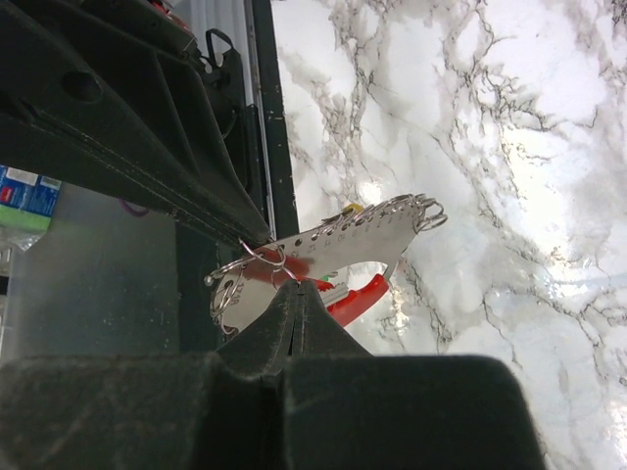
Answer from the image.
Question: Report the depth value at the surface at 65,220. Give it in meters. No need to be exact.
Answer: Roughly 0.58 m.

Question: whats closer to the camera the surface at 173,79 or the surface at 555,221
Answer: The surface at 173,79.

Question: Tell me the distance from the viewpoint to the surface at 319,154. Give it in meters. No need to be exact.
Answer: Roughly 0.39 m.

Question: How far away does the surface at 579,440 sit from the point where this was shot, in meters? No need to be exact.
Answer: Roughly 0.24 m.

